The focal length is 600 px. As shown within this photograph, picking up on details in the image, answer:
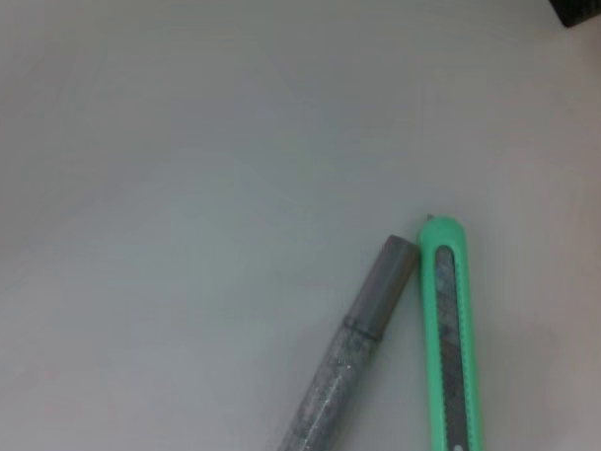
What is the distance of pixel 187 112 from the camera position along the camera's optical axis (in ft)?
0.690

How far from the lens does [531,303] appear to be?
195mm

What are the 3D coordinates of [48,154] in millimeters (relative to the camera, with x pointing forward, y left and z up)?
(209, 87, 25)

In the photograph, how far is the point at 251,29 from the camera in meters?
0.216

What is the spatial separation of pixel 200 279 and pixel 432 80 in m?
0.106

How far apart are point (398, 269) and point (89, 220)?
0.105m

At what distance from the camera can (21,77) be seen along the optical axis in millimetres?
214

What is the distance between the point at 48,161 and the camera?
0.683ft

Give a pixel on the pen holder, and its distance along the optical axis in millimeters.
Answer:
[583, 7], 201 millimeters

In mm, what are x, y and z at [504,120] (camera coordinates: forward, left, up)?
(207, -70, 36)

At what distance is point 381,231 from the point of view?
0.201 meters

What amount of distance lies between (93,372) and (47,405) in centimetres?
1.7

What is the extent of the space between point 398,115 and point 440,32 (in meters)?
0.035

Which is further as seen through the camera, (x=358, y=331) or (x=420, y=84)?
(x=420, y=84)

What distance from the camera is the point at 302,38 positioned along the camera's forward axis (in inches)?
8.44

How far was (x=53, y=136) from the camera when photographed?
0.210m
